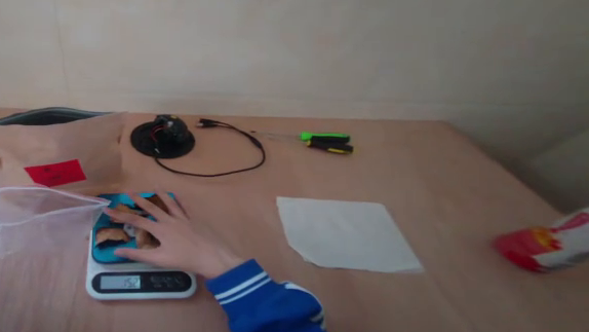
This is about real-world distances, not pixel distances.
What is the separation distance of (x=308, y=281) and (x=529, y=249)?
0.294 m

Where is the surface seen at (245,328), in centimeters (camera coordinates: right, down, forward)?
(-4.9, 20.7, 35.5)

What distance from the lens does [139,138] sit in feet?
1.842

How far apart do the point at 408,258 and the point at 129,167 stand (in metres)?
0.434

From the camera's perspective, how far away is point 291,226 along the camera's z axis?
0.561 m

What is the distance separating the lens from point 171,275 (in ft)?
1.349

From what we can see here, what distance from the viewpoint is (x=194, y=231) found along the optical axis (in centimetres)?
41.1

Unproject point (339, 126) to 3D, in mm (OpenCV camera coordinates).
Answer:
(81, -106, 761)

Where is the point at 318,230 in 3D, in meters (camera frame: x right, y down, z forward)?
(0.027, 0.126, 0.572)

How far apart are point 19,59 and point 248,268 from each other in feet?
1.835

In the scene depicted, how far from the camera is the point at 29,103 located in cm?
49.0

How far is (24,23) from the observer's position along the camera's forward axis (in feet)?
1.238

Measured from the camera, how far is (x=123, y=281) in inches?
14.98

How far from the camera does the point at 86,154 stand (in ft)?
1.121

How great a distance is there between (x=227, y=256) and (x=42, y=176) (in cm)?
25.4

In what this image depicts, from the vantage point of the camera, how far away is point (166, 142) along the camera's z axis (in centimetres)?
56.3
